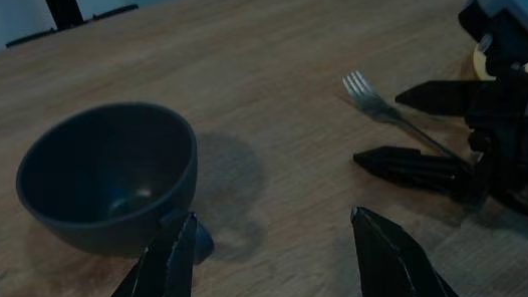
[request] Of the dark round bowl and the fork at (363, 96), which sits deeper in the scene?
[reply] The fork
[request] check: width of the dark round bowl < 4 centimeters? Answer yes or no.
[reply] No
